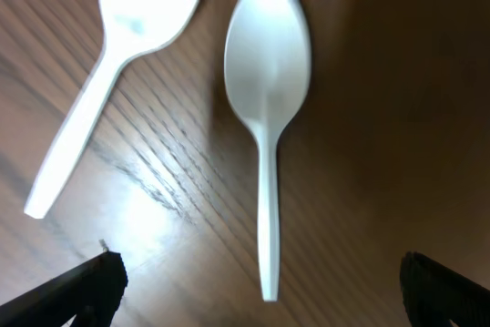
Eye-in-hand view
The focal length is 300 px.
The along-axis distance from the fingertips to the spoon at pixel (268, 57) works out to 6.8 centimetres.
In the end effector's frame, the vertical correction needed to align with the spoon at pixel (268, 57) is 5.7 centimetres up.
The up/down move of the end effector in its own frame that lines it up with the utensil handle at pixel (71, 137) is 2.0 centimetres up.
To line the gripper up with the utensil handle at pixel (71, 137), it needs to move 9.2 centimetres to the left.
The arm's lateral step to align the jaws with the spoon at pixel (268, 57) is 0.5 centimetres to the right.
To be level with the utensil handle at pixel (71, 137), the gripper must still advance 6.5 centimetres.
